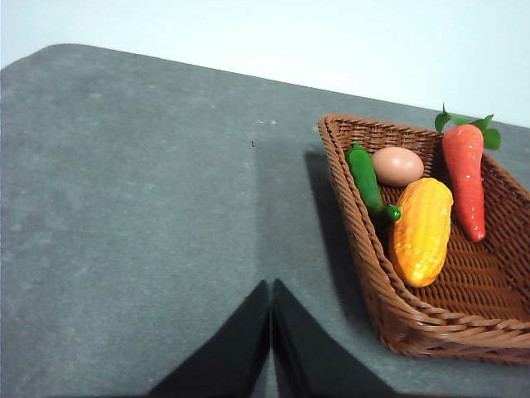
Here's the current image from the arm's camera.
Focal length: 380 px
If the camera may only move in a straight line, which of the corn or the carrot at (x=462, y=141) is the longer trip to bump?
A. the corn
B. the carrot
B

To stretch a string straight from the camera to one object, which needs the longer string, the corn or the carrot?
A. the corn
B. the carrot
B

When a scanner sweeps this picture from top to bottom, does it reach the egg at (x=398, y=166) earlier than the corn?
A. yes
B. no
A

